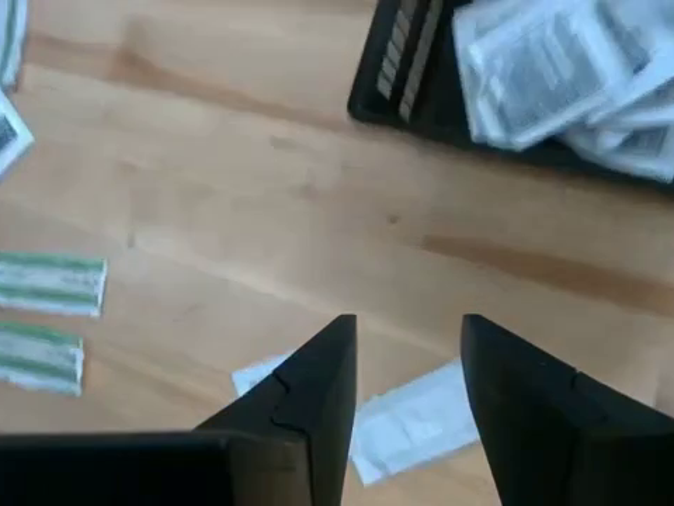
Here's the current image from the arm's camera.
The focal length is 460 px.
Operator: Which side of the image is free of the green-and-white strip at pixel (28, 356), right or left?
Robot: Right
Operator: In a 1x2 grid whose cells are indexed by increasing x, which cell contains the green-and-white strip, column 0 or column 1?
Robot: Column 0
